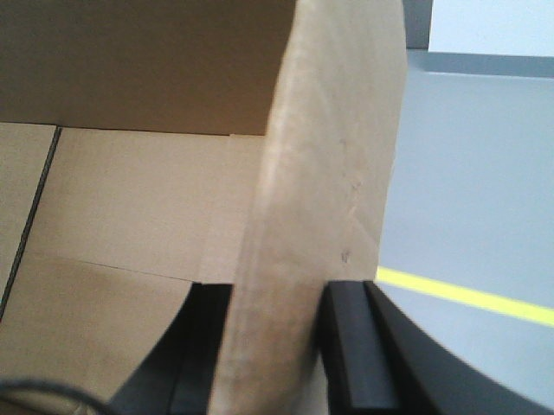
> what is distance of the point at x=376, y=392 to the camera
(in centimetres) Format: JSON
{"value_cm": 7.3}
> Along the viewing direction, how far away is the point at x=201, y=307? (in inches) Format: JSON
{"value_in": 3.7}
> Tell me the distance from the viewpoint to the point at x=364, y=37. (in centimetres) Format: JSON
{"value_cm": 13.0}
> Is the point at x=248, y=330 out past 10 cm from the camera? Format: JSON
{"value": false}
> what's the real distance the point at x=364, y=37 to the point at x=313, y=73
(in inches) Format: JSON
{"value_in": 1.8}
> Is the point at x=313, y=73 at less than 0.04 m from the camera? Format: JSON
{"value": false}
